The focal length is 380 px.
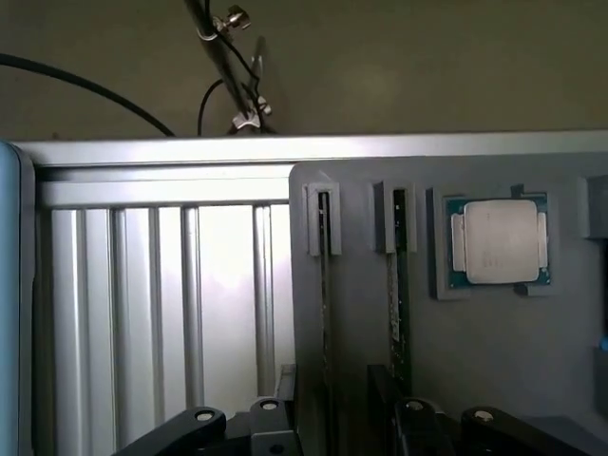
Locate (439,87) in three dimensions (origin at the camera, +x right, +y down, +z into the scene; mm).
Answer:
(398, -423, 1086)

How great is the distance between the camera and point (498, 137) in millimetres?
207

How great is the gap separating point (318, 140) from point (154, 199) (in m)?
0.096

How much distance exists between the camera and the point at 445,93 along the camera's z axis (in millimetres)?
1085

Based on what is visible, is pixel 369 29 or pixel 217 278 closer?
pixel 217 278

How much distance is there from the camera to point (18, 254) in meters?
0.176

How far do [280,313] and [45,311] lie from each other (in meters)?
0.130

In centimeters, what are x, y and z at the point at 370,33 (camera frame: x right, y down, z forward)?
(19.6, -58.3, 108.9)

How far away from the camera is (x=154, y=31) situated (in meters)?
1.066

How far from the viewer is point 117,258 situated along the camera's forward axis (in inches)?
8.17

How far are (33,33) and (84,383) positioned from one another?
1.251 m

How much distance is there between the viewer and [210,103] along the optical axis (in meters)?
1.052

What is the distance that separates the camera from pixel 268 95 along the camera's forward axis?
42.21 inches

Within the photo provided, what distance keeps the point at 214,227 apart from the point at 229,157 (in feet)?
0.131

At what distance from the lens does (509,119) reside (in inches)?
42.68

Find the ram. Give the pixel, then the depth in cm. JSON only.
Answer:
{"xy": [323, 304], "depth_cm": 19.5}

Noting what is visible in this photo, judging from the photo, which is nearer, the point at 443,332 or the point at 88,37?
the point at 443,332
